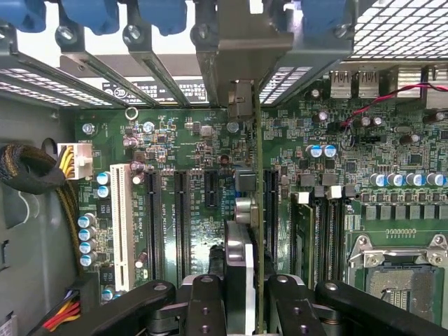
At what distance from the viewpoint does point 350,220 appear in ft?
0.641

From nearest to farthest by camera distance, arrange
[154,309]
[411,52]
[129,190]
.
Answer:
[154,309] → [411,52] → [129,190]

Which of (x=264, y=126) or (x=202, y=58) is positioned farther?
(x=264, y=126)

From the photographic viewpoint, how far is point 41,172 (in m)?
0.146

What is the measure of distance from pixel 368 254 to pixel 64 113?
0.232 m

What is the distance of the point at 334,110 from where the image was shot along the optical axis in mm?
188

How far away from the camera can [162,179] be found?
192 millimetres

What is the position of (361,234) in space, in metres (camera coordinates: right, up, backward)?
(0.099, -0.045, -0.196)

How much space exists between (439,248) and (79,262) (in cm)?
25.7

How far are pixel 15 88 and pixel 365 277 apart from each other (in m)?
0.239

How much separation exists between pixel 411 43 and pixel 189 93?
4.38 inches

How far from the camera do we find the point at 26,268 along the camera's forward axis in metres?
0.153

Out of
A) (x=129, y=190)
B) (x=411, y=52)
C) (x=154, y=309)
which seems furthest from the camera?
(x=129, y=190)

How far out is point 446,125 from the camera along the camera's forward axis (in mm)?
191

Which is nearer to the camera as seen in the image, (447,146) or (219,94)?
(219,94)

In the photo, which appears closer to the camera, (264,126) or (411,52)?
(411,52)

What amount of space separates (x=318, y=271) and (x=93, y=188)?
0.558 feet

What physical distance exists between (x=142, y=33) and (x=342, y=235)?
0.178m

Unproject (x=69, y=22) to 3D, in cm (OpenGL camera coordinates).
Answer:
(-4.5, 4.3, -7.9)

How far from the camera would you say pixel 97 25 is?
0.073 m

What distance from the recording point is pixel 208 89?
0.138 metres

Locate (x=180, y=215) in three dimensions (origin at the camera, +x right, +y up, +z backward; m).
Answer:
(-0.030, -0.031, -0.193)

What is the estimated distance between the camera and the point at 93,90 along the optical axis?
0.449 feet
